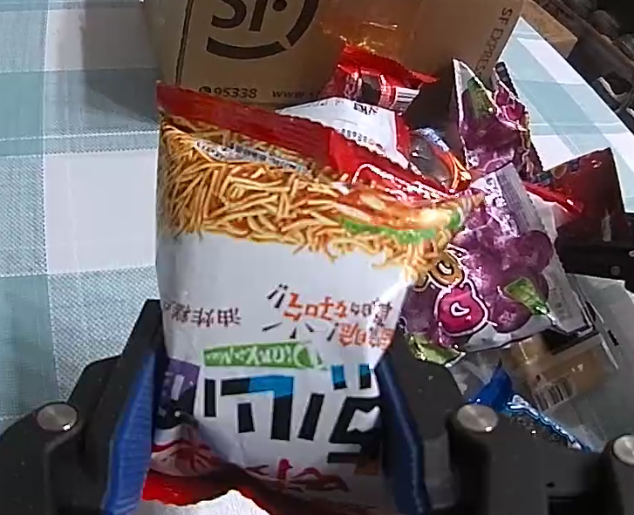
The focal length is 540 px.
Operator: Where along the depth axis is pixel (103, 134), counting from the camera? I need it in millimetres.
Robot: about 266 millimetres
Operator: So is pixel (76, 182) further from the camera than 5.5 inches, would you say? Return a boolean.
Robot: true
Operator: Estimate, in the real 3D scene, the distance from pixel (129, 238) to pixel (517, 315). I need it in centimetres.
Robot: about 17.6 centimetres
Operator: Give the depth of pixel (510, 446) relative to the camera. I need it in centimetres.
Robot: about 7.6 centimetres
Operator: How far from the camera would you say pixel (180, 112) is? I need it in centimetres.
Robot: about 12.5 centimetres
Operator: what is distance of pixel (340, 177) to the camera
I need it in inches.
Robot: about 4.7 inches
